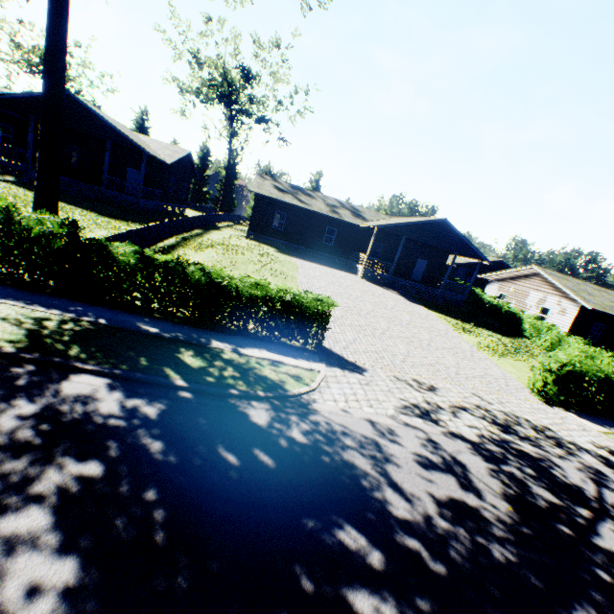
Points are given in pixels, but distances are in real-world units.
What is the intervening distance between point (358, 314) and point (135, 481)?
43.4 feet

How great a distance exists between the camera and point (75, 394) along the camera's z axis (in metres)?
5.43

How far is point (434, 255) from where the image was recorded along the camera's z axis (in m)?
31.4

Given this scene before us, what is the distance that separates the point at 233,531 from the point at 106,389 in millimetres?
3677

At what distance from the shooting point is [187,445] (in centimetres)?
507

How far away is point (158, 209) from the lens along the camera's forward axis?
2853 centimetres

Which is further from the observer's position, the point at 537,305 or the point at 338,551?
the point at 537,305

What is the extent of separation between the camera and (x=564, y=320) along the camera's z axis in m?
24.6

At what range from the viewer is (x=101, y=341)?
23.4ft

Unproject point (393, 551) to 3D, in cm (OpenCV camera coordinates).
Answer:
(122, 342, 430)

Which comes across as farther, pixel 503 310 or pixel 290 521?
pixel 503 310

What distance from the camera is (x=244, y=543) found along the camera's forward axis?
3.82 metres

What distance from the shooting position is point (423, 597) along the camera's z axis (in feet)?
12.5

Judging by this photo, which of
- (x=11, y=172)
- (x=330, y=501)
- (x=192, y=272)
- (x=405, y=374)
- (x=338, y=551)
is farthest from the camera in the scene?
(x=11, y=172)

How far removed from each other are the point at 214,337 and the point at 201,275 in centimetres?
195

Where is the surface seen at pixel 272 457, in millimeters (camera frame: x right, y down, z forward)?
(-594, 2617, 5352)

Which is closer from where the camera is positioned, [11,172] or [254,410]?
[254,410]

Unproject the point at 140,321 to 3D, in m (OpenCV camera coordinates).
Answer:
(-4.72, 0.42, 8.71)

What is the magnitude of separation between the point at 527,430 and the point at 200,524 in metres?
9.86

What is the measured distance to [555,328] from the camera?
925 inches

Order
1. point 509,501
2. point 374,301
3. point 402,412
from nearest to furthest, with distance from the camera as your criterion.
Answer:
point 509,501, point 402,412, point 374,301

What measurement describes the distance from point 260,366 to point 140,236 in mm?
10237

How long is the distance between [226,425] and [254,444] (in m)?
0.69
